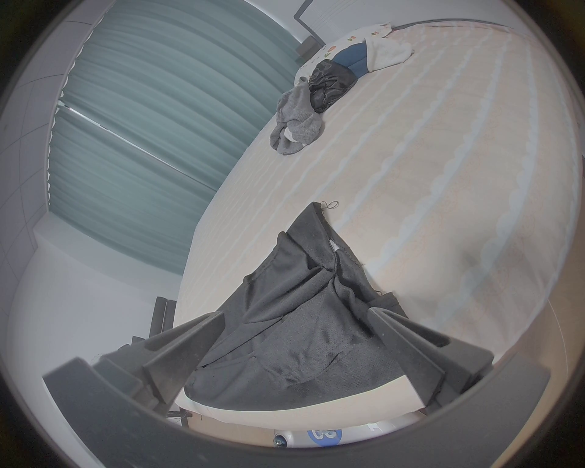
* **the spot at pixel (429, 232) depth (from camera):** 0.120 m
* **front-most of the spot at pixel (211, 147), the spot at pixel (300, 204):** the spot at pixel (300, 204)
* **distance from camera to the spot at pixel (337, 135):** 0.294 m
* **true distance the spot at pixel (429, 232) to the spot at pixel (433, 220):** 0.012 m
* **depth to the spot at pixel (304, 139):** 0.355 m
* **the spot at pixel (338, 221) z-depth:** 0.209 m
